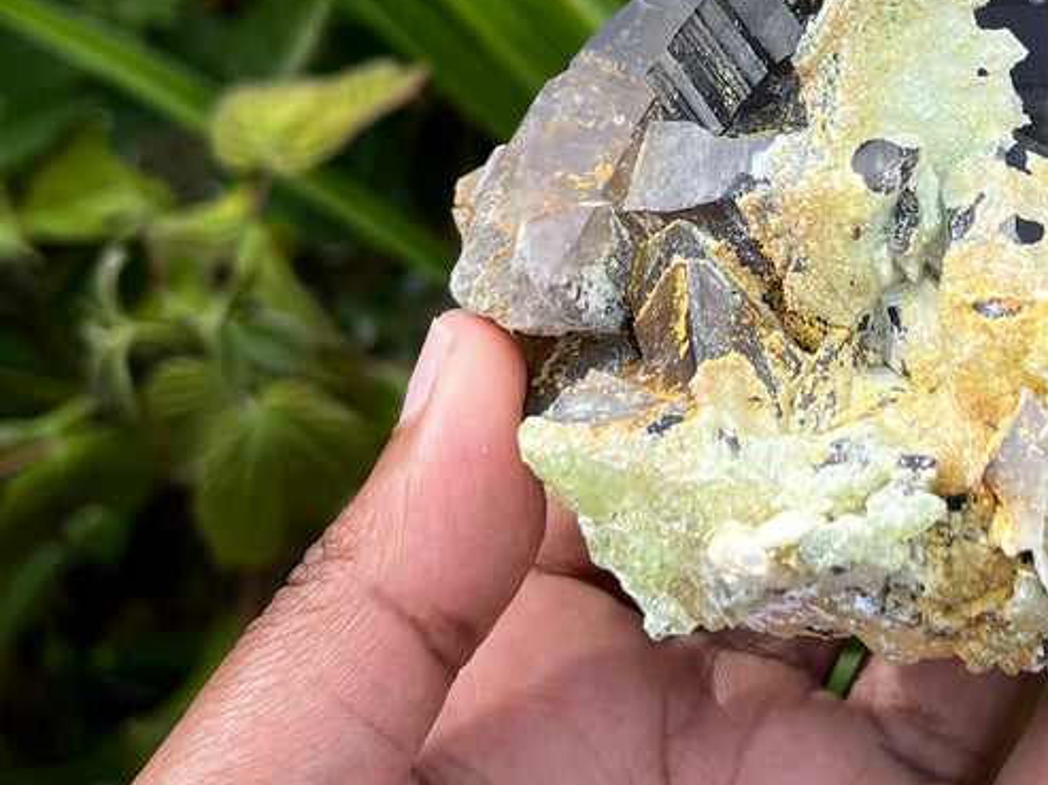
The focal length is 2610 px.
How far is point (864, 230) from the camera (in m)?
0.422
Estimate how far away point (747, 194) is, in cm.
42.8
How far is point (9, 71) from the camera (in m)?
0.575
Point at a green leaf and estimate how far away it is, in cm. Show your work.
Position in the image: (307, 115)
Endpoints: (213, 145), (428, 75)
Size in the image = sqrt((428 - 213)**2 + (145 - 75)**2) = 226 px
Real size ~ 4.5 cm
Depth = focal length * real size / size in the image = 2610 * 4.5 / 226 = 52.0 cm
